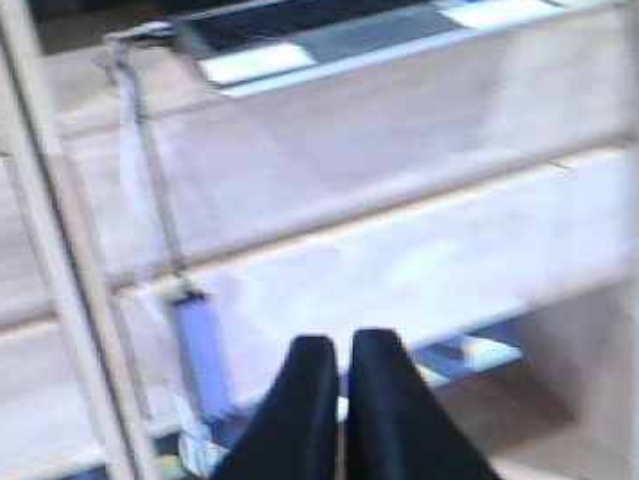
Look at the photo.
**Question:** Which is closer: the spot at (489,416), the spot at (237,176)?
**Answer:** spot at (237,176)

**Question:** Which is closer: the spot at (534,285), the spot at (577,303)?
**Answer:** spot at (534,285)

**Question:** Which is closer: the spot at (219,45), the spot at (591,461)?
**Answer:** spot at (219,45)

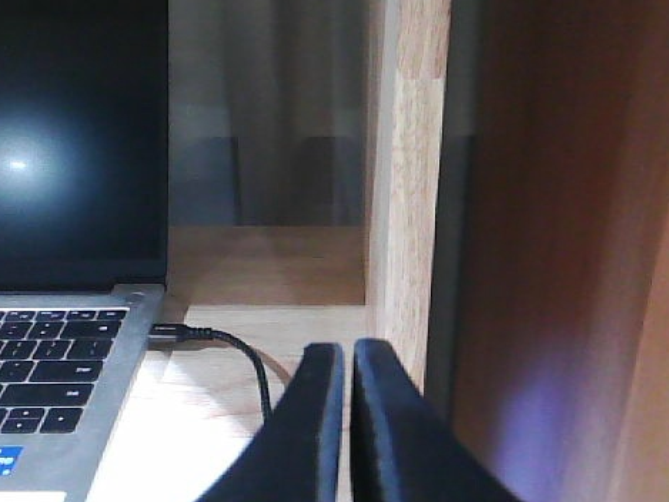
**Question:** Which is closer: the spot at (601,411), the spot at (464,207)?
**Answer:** spot at (601,411)

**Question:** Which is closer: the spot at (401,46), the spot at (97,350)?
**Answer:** spot at (401,46)

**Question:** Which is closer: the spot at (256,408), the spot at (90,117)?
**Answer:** spot at (256,408)

